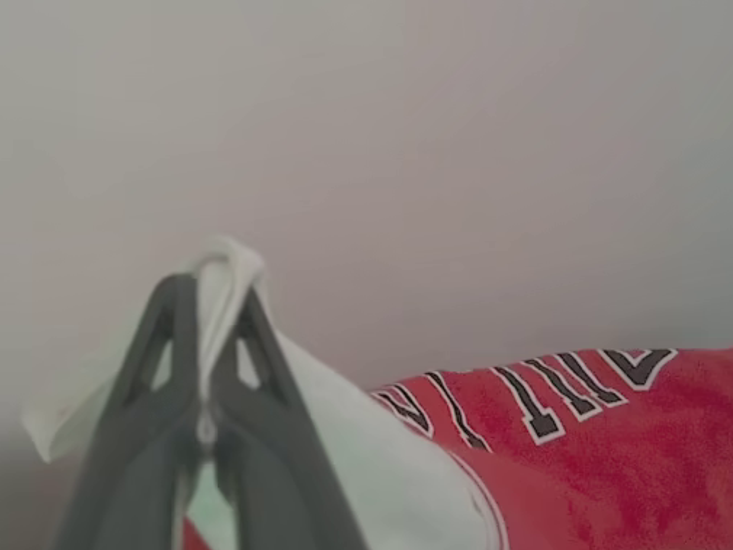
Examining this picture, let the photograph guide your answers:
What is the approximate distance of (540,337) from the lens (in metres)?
0.381

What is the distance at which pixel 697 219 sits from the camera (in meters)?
0.377

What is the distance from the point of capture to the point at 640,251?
0.373 metres

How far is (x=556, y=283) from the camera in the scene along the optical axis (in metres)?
0.366

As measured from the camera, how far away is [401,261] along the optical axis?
0.342 meters

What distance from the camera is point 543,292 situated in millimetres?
366

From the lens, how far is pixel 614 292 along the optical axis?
1.239 ft
